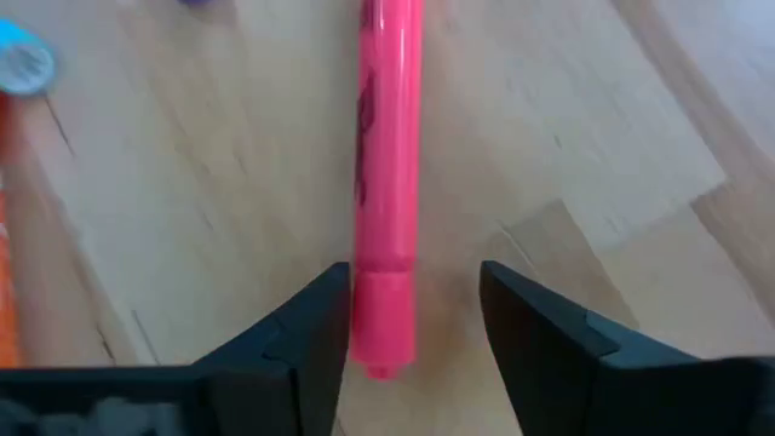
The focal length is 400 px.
Left/right offset of the pink marker @ <388, 182> with respect to the end effector? I need it in cm. Count right as positive.

-1.0

Wrist camera view: which way, up or down, to aim the gripper at the pink marker @ <388, 182>?

up

how far ahead along the gripper direction is the pink marker @ <388, 182>
I need it in cm.

0.8

